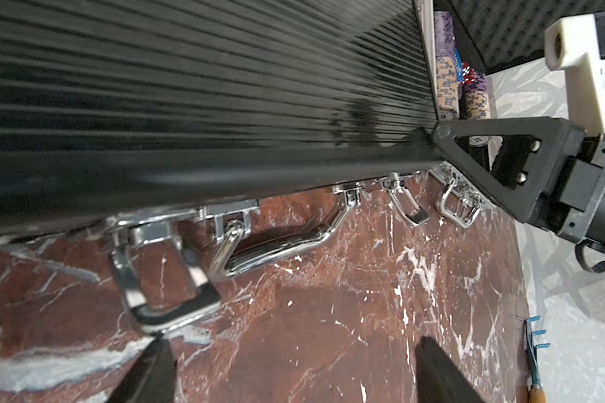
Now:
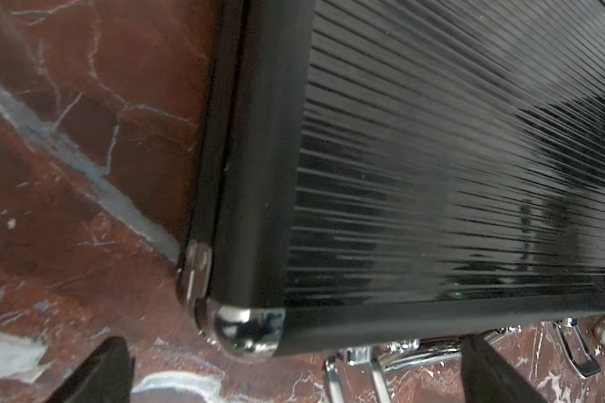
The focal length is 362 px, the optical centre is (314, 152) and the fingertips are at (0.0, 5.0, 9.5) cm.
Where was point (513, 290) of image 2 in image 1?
[321, 143]
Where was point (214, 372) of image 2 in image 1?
out of view
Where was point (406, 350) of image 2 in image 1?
[237, 238]
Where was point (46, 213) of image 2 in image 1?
out of view
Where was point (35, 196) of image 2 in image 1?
out of view
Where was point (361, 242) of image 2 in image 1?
[94, 80]
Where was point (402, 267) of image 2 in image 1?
[165, 113]
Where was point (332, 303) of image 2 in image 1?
[54, 147]
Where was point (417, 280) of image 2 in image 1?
[190, 127]
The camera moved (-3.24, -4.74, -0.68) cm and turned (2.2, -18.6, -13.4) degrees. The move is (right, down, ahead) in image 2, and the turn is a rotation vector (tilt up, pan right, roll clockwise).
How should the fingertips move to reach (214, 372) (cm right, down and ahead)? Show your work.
Same point in image 1: out of view, so can't triangulate
Depth by eye ~ 14.7 cm
Right of the camera ~ -4.1 cm
Down from the camera ~ 8.4 cm
From the fingertips = (right, down, depth) - fingertips = (-4.1, 8.4, 14.7) - (0.0, 5.0, 9.5) = (-4.1, 3.4, 5.2) cm
Between the fingers? no
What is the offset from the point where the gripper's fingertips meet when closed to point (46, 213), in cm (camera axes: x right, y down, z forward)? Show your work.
Same point in image 1: out of view, so can't triangulate
Depth by eye ~ 12.0 cm
Right of the camera = (x - centre x) * depth / focal length = (46 - 314) * 12.0 / 362 = -8.9 cm
Down from the camera = (y - centre y) * depth / focal length = (213 - 152) * 12.0 / 362 = 2.0 cm
From the fingertips = (right, down, depth) - fingertips = (-8.9, 2.0, 12.0) - (0.0, 5.0, 9.5) = (-8.9, -3.0, 2.5) cm
Between the fingers? no
